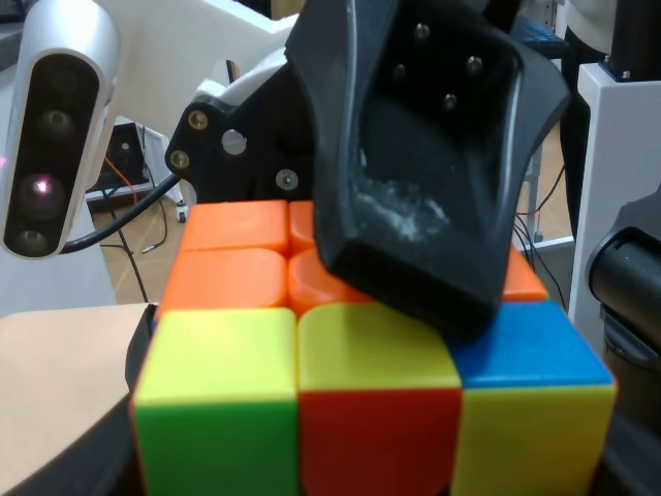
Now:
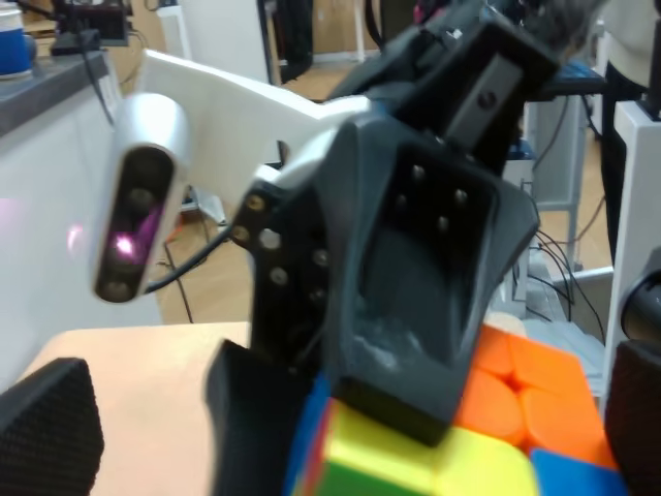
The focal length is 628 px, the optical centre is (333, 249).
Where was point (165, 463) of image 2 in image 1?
hidden
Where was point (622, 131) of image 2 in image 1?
[585, 94]
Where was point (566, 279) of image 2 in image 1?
[527, 250]
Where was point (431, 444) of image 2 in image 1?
moved
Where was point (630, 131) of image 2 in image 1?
[594, 92]
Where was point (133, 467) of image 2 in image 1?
hidden
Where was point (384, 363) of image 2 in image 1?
moved
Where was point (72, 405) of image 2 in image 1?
on the gripper
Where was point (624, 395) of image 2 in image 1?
on the gripper
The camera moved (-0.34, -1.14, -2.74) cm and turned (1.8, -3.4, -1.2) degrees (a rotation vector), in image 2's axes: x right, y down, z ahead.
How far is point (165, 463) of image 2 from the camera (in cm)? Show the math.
Same point in image 1: hidden, so can't triangulate
Depth ≈ 56.3 cm
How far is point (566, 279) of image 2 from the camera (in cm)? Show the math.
Same point in image 1: (527, 250)
Lens distortion: small
Corrected for the turn = (527, 250) rotated by (-1.8, 3.4, 1.2) degrees = (569, 275)
Disparity in y = 275 - 279 = -4 px, too small to triangulate
Depth ≈ 147.5 cm
